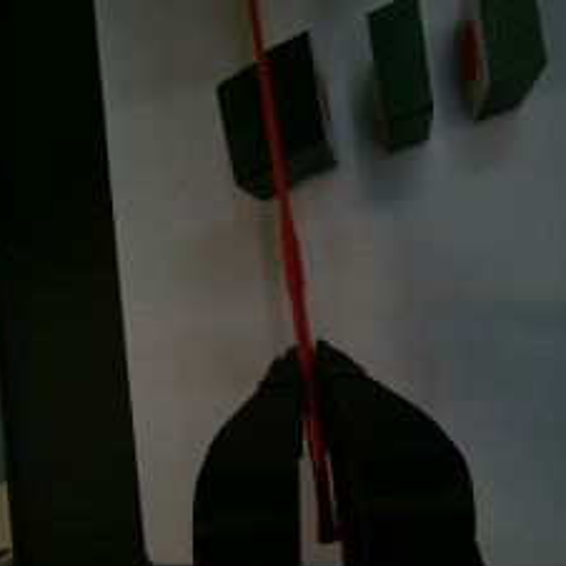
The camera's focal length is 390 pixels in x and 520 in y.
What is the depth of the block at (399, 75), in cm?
14.0
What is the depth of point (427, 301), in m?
0.177
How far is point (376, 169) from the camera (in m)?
0.181
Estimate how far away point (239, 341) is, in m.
0.201
